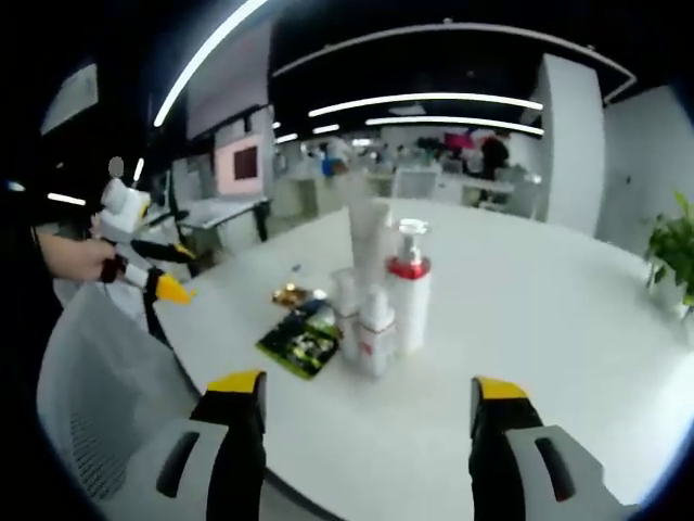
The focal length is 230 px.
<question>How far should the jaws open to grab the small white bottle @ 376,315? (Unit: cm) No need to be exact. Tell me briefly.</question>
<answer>Close to 3 centimetres.</answer>
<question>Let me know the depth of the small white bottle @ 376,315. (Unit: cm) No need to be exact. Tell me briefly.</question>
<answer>Depth: 21 centimetres.</answer>
